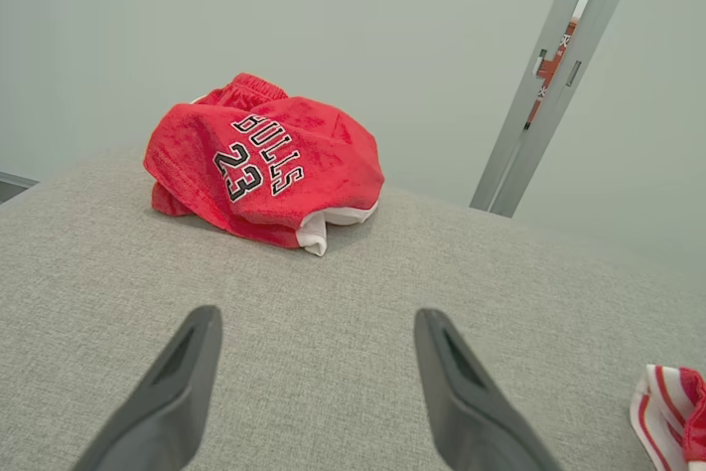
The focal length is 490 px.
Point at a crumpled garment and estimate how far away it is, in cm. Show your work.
Position in the image: (263, 174)
Edge pixels: (156, 128), (378, 199)
Size in the image = √((378 − 156)² + (199 − 128)²) = 233 px
Actual size ≈ 17.2 cm
Depth = focal length × actual size / size in the image = 490 × 17.2 / 233 = 36.2 cm
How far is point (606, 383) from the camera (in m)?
0.301
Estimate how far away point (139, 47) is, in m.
0.794
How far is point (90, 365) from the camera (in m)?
0.252
